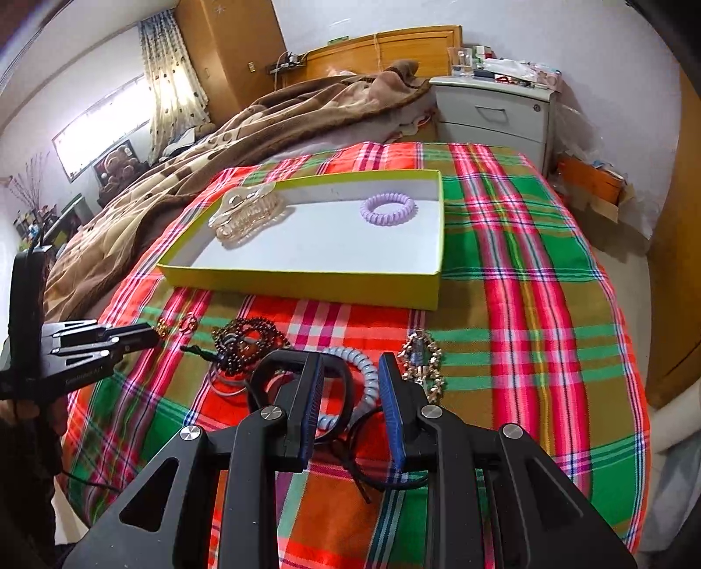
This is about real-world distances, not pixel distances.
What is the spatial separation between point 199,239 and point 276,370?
228 mm

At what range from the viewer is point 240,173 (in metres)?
0.45

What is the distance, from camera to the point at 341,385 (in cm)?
15.3

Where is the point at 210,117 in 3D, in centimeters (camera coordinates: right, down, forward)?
(-132.6, -169.0, 193.0)

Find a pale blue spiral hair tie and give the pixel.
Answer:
(366, 377)

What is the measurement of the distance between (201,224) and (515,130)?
2.816 ft

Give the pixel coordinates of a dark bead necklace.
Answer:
[249, 337]

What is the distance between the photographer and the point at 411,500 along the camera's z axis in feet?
0.33

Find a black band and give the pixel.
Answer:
[345,388]

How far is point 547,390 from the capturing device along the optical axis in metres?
0.12

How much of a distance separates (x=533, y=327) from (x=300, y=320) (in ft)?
0.54

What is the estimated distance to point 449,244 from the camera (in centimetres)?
21.1

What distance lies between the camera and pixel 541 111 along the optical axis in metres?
0.48

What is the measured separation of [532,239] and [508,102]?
2.296ft

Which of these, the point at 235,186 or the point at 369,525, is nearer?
the point at 369,525

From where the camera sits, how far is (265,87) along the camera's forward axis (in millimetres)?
1533

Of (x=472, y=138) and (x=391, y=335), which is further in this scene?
(x=472, y=138)

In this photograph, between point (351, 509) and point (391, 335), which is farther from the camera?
point (391, 335)

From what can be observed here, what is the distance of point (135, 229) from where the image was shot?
45.1 centimetres

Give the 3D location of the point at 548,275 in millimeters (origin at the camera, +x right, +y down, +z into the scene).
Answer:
(156, -14, 169)
